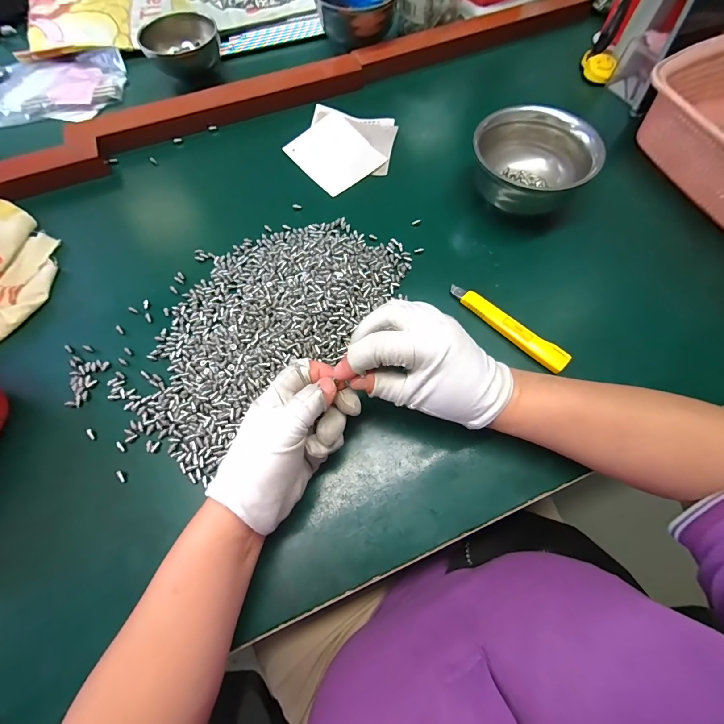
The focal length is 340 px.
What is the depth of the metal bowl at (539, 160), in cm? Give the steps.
Edge pixels: (475, 160), (605, 160)
Real size parallel to the image plane ≈ 14.3 cm
Size in pixels = 605 - 475 = 130 px
Distance = focal length × real size / size in pixels = 340 × 14.3 / 130 = 37.4 cm
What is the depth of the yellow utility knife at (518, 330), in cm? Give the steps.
Edge pixels: (450, 286), (565, 367)
Real size parallel to the image plane ≈ 13.7 cm
Size in pixels = √((565 - 450)² + (367 - 286)²) = 141 px
Distance = focal length × real size / size in pixels = 340 × 13.7 / 141 = 33.0 cm
